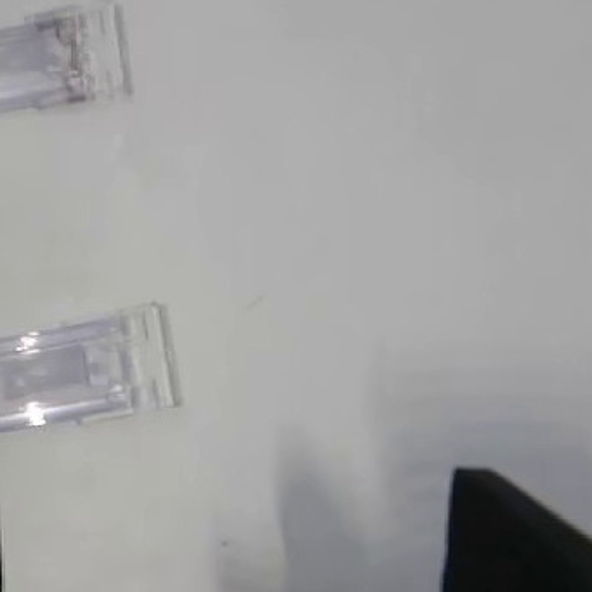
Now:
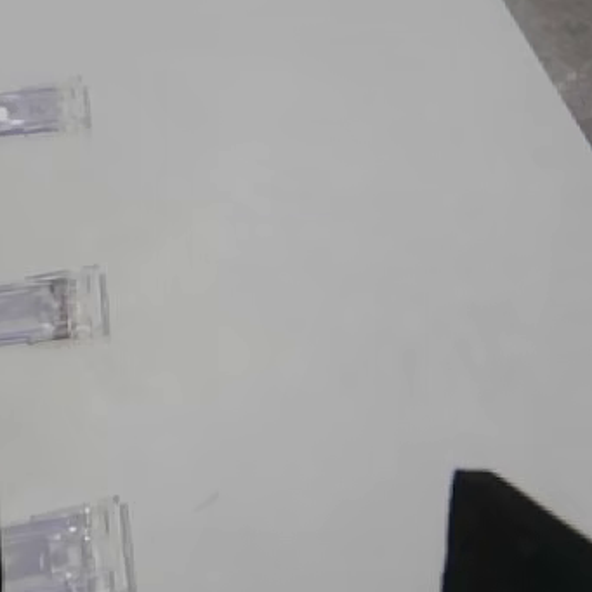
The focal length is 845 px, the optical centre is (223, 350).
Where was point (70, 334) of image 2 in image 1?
[86, 95]
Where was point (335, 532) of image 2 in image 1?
[395, 334]
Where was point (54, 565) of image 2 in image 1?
[93, 374]
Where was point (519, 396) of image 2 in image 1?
out of view
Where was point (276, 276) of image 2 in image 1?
[333, 7]
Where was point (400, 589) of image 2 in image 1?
[462, 397]
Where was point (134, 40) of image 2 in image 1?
out of view
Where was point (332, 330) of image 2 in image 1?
[400, 82]
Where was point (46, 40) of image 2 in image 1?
out of view
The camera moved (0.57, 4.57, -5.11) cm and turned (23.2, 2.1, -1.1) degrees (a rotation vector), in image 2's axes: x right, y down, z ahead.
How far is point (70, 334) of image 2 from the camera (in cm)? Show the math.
Same point in image 1: (86, 95)
Lens distortion: small
Without the rotation = (86, 95) rotated by (-23.2, -2.1, 1.1) degrees = (61, 442)
Shift in y = 442 - 334 = 108 px
Pixels from centre = 442 - 350 = 92 px
Depth = (focal length * move down - pixels from centre * move ahead) / shift = (845 * 4.57 - 92 * (-5.11)) / 108 = (3861.65 - (-470.12)) / 108 = 4331.77 / 108 = 40.1 cm
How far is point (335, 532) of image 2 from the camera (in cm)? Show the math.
Same point in image 1: (395, 334)
Lens distortion: small
Without the rotation = (395, 334) rotated by (-23.2, -2.1, 1.1) degrees = (372, 696)
Shift in y = 696 - 532 = 164 px
Pixels from centre = 696 - 350 = 346 px
Depth = (focal length * move down - pixels from centre * move ahead) / shift = (845 * 4.57 - 346 * (-5.11)) / 164 = (3861.65 - (-1768.06)) / 164 = 5629.71 / 164 = 34.3 cm
